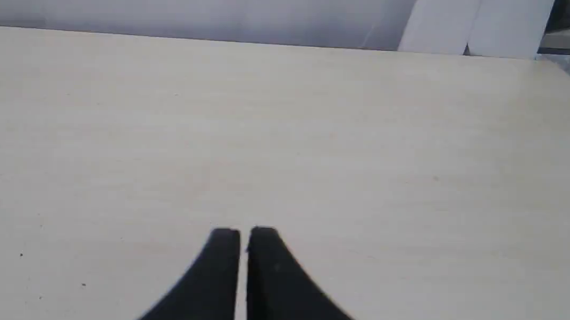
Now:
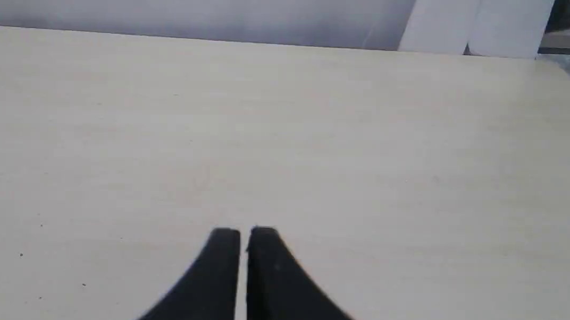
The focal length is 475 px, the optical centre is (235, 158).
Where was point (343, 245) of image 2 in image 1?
[342, 246]
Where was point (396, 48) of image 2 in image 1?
[395, 48]
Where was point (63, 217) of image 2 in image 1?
[61, 217]
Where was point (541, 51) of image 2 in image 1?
[540, 51]
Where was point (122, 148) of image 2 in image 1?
[121, 149]
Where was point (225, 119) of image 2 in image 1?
[224, 120]
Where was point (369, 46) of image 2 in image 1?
[368, 47]
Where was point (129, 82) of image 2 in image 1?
[128, 82]
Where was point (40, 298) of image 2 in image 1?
[38, 298]
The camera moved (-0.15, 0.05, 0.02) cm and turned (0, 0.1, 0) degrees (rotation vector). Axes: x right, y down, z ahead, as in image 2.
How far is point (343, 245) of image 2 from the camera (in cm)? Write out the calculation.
Match in image 1: (342, 246)
Lens distortion: small
With the camera's turn undone = (342, 246) rotated by (0, -0.1, 0) degrees = (341, 246)
Shift in x = 341 − 343 = -2 px, too small to triangulate
Estimated depth ≈ 36.7 cm
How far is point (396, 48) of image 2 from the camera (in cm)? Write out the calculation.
Match in image 1: (395, 48)
Lens distortion: small
With the camera's turn undone = (395, 48) rotated by (0, -0.1, 0) degrees = (394, 48)
Shift in x = 394 − 396 = -2 px, too small to triangulate
Estimated depth ≈ 73.9 cm
